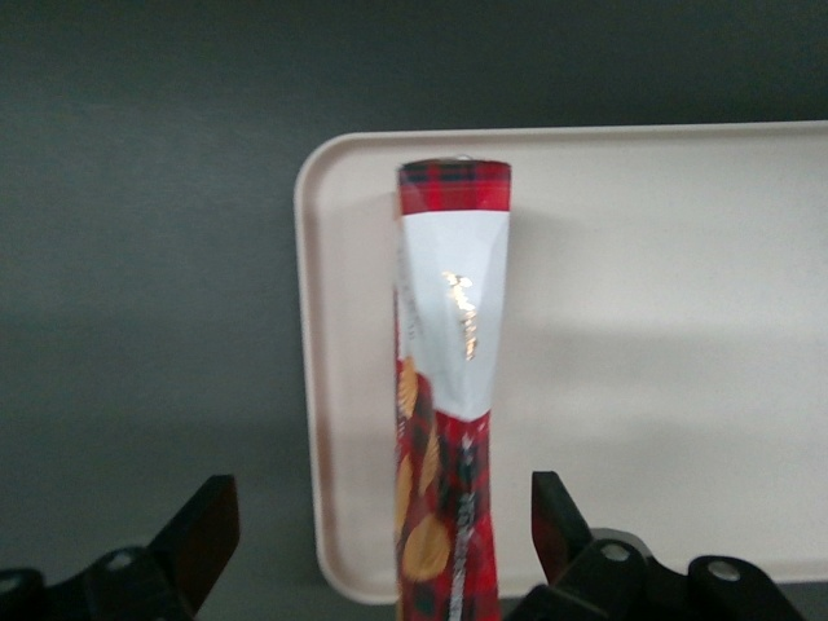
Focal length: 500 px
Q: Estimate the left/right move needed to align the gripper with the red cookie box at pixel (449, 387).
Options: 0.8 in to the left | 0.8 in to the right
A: 0.8 in to the right
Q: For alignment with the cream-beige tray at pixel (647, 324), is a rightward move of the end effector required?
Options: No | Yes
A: Yes
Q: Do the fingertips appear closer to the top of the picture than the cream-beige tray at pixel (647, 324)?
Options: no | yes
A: no
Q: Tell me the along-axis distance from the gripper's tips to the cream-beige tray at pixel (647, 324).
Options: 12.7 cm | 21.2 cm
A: 12.7 cm
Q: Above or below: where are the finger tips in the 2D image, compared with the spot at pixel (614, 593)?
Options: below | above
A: above
